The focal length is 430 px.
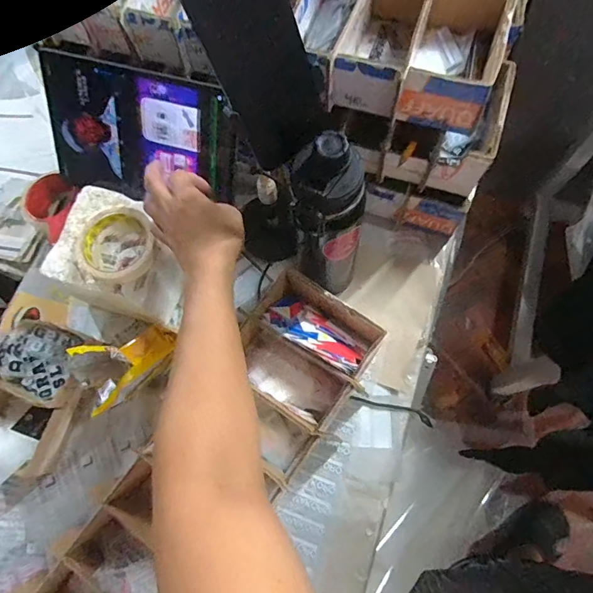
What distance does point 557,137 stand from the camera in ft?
3.761

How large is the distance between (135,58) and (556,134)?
42.86 inches

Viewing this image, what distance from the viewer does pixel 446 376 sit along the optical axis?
1.346 meters

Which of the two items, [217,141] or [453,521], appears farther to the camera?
[453,521]

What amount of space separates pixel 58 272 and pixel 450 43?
1.829ft

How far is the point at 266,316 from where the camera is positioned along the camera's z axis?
553 millimetres

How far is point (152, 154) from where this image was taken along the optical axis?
524mm

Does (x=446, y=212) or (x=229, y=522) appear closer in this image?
(x=229, y=522)

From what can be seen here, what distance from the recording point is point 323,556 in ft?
1.657

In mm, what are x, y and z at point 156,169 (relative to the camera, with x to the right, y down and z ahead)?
(-158, -143, 483)

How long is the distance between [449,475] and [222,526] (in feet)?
2.882

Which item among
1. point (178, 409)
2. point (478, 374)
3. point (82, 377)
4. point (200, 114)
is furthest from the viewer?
point (478, 374)

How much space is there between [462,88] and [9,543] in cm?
75.7

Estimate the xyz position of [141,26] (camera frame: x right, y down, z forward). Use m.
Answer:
(-0.184, -0.321, 0.505)

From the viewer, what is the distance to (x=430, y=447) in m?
1.006

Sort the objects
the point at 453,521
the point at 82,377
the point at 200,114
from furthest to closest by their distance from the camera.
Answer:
the point at 453,521
the point at 82,377
the point at 200,114

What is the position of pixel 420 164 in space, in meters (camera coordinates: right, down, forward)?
(0.155, -0.165, 0.533)

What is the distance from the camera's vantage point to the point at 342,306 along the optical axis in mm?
528

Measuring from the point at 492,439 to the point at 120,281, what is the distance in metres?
1.106

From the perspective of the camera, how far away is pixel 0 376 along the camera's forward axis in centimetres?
56.1

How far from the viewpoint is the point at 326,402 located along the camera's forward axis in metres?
0.537

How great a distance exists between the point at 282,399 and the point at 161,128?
1.168 ft
